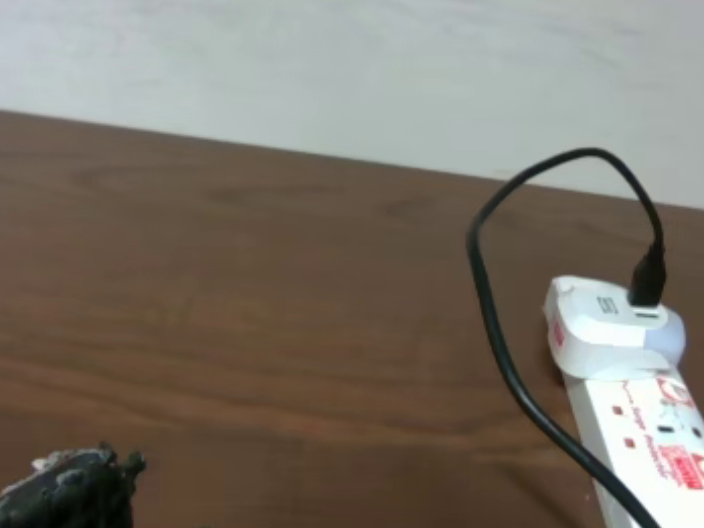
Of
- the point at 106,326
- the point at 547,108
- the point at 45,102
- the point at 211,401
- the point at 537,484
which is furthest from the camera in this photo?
the point at 45,102

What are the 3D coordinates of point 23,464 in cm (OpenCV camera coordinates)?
(-13.8, 8.5, 30.0)

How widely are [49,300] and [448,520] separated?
25.9 cm

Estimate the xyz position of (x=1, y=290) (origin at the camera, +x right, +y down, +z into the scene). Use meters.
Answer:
(-0.198, 0.015, 0.407)

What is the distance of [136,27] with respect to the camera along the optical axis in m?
0.580

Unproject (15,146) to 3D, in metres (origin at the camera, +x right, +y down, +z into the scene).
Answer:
(-0.268, -0.095, 0.573)

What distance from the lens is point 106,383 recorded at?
0.345 metres

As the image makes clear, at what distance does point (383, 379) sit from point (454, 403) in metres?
0.041

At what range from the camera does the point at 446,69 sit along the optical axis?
570 mm

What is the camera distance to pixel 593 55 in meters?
0.551

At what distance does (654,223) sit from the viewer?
0.550 m

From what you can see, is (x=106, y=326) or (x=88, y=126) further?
(x=88, y=126)

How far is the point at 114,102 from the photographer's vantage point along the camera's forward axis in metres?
0.615

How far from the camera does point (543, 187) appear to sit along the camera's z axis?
610 millimetres

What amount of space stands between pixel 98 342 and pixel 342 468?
0.506 feet

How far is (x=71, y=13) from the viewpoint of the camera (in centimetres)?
57.9

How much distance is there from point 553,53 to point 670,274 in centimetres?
21.5

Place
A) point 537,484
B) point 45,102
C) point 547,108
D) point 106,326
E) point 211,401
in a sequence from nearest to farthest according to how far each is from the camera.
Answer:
1. point 537,484
2. point 211,401
3. point 106,326
4. point 547,108
5. point 45,102

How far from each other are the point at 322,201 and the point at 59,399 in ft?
0.867

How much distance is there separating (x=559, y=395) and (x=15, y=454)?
265 mm

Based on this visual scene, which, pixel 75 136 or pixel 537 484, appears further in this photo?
pixel 75 136

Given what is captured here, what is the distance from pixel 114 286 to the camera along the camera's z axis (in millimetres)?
416

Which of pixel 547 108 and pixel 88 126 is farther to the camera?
pixel 88 126
